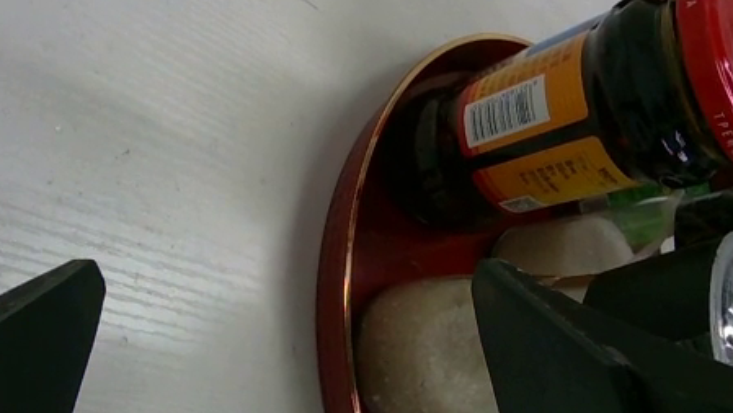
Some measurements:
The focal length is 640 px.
**Question:** Distance of the red-capped jar at (663, 92) from the gripper fingertips in meters?
**Answer:** The distance separating the red-capped jar at (663, 92) from the fingertips is 0.129 m.

**Question:** How far are the gripper fingertips from the tray at (376, 250) in meters?
**Answer:** Right now, the tray at (376, 250) is 0.124 m from the gripper tips.

